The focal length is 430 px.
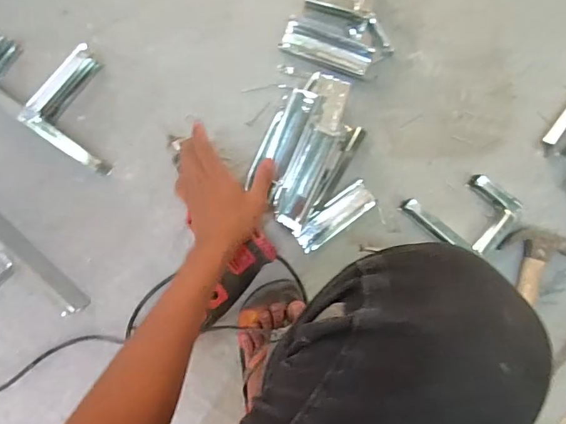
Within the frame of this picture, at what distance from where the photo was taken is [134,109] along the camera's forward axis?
0.68m

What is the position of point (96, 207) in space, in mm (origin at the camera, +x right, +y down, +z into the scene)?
(-295, -8, 683)

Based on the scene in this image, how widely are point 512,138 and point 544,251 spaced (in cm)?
18.6

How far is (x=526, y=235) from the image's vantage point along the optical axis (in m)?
0.65

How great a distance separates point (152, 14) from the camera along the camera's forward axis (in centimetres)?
65.8

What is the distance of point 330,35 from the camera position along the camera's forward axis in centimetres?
64.4

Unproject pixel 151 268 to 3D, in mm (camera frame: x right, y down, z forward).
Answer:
(-209, 90, 689)

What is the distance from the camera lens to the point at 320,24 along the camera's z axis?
25.70 inches

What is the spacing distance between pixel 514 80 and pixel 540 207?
0.21 metres

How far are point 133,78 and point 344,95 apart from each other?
1.083 feet

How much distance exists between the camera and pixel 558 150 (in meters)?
0.66

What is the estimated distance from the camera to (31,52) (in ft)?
2.14

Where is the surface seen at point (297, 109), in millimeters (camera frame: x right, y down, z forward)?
(21, -147, 605)

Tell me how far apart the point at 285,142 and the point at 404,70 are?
0.759 ft

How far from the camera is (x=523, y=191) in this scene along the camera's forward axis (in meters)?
0.68

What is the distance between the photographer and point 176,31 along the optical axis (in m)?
0.67

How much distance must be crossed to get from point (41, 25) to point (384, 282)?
0.67 m

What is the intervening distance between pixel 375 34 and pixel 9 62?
0.55m
